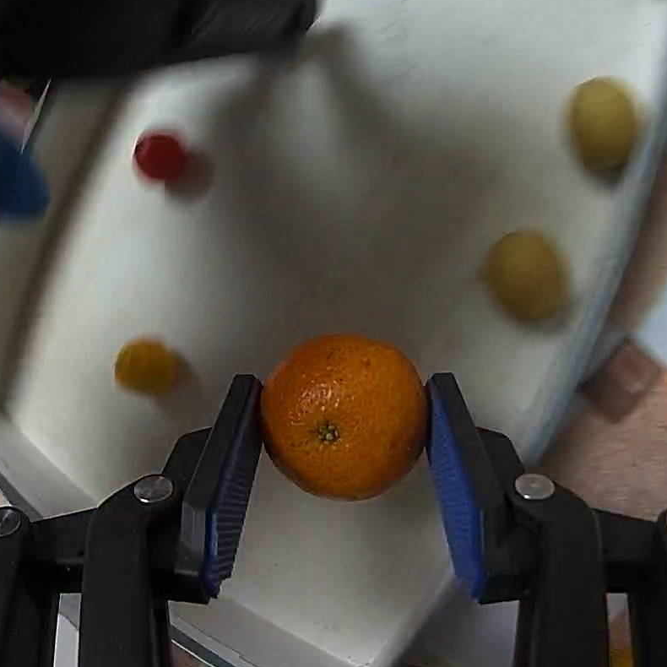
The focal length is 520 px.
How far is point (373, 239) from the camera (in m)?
0.169
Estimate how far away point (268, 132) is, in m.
0.185
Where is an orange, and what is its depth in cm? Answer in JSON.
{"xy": [342, 405], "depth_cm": 9.6}
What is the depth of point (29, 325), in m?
0.207
